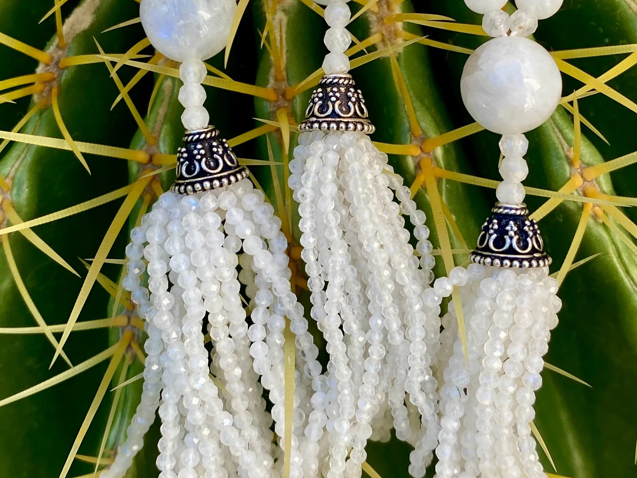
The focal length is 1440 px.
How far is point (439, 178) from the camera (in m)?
0.24
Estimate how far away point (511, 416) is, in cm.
22.4
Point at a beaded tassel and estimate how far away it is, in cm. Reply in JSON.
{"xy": [218, 380], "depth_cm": 23.7}
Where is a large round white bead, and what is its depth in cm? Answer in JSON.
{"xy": [510, 85], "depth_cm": 22.3}
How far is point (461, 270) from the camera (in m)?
0.22
